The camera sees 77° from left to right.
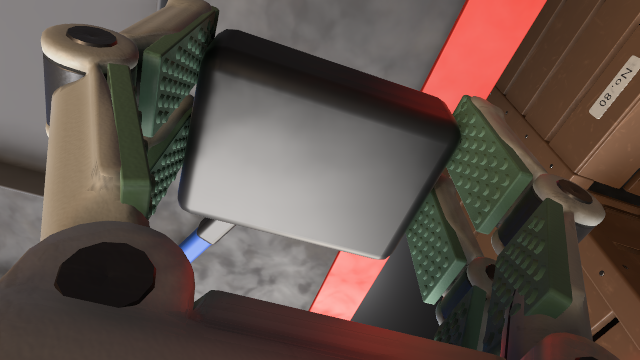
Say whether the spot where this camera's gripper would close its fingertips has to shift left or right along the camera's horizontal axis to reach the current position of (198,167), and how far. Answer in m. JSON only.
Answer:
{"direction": "left", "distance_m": 0.038}

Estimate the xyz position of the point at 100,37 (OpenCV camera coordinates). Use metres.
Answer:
(-0.041, -0.026, 0.075)

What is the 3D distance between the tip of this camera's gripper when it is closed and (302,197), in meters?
0.020

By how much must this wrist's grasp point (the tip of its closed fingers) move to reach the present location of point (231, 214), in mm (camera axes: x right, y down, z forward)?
(-30, 24, 7)

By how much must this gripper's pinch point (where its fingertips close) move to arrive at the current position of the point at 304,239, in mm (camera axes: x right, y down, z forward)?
(-6, 34, 14)

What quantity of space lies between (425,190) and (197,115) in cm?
7.4

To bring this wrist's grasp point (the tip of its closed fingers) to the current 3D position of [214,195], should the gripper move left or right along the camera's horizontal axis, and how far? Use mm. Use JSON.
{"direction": "left", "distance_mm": 34}

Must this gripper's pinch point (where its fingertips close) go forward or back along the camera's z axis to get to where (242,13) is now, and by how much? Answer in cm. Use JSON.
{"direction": "forward", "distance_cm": 16.1}

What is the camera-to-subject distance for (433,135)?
119 mm

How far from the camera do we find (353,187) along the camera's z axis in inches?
5.07

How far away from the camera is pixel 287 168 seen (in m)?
0.125

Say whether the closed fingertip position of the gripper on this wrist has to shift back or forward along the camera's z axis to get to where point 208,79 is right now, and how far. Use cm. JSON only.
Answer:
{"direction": "back", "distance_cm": 1.9}

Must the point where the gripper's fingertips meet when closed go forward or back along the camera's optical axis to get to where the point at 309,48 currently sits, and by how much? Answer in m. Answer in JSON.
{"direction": "forward", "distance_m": 0.174}

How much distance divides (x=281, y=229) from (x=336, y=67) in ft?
0.185

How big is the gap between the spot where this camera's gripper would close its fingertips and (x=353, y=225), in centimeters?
3.2

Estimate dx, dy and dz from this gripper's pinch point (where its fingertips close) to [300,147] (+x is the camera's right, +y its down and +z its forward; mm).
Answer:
(-6, 3, -8)

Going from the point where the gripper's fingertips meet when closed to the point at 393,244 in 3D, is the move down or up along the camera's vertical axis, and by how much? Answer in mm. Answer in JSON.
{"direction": "down", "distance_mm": 36}

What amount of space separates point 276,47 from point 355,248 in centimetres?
7.2

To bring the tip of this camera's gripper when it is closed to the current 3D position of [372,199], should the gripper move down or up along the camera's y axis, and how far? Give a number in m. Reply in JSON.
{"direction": "down", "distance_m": 0.019}

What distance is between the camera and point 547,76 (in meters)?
0.572
